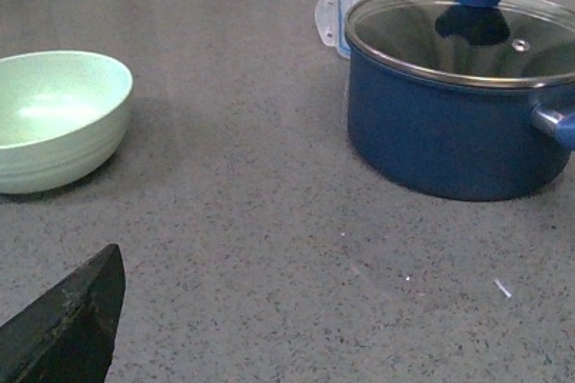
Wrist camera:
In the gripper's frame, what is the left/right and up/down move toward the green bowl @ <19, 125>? 8.6 inches left, then 5.4 inches down
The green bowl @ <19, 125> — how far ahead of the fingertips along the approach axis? 11.5 inches
